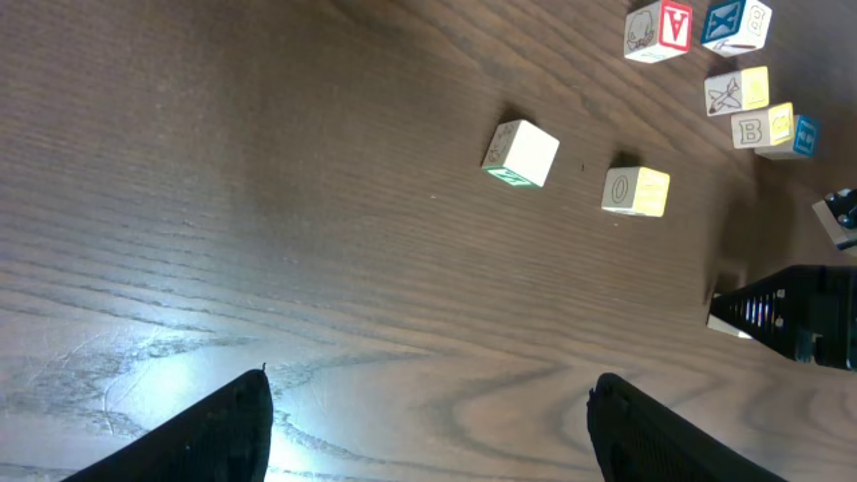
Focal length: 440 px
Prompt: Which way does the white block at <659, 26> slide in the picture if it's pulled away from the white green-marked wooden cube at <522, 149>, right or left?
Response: Right.

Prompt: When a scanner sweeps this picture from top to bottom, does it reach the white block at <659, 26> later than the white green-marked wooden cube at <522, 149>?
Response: No.

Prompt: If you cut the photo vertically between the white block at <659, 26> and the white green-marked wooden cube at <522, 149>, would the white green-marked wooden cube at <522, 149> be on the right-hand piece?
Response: No.

